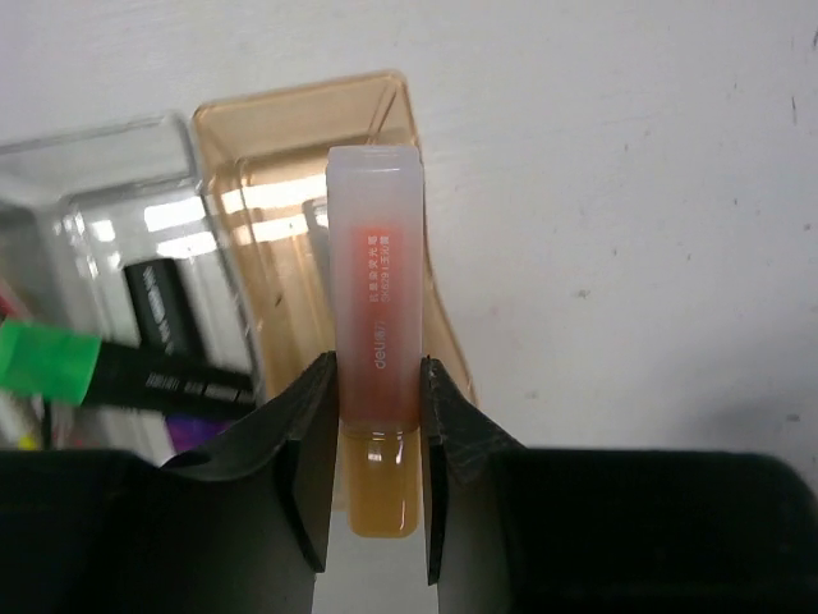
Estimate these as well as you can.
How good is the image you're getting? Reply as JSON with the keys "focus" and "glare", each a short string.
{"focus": "somewhat soft, with the bins blurry", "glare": "bright reflections on the bins"}
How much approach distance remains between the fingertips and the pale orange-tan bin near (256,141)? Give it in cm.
12.4 cm or so.
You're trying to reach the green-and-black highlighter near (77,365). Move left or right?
left
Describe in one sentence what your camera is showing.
My dark gripper fingers are holding a translucent, orange-tinted highlighter above clear and amber plastic bins on a pale surface, with other pens in the clear bin to the left.
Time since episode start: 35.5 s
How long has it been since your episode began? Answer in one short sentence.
It has been 35.5 s since the episode began.
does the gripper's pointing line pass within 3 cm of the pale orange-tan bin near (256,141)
no
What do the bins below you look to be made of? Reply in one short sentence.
They look to be made of see-through plastic.
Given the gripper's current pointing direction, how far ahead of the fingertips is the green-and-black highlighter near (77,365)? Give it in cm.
Roughly 2.2 cm.
